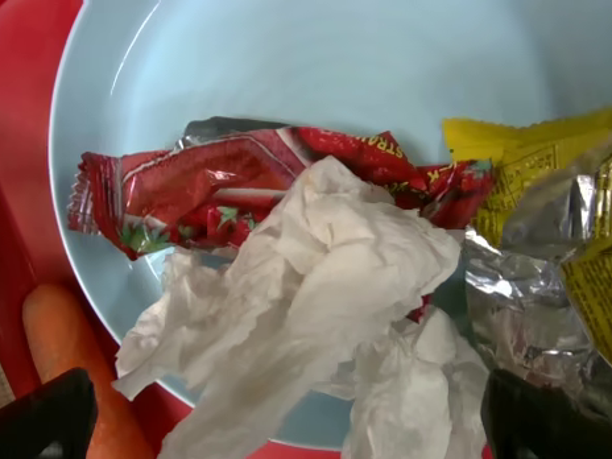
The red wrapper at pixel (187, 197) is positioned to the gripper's left.
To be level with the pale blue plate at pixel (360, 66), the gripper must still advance 8.4 centimeters.
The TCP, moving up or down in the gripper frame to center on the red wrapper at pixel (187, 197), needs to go 2.9 centimeters up.
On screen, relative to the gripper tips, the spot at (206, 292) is higher.
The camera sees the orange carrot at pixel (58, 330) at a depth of 14.5 centimeters.
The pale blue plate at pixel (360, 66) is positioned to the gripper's right.
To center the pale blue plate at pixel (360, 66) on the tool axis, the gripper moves 2.4 centimeters right and 6.1 centimeters up.
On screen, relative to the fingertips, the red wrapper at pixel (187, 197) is higher.
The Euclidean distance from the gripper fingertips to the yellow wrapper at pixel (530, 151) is 10.0 centimeters.
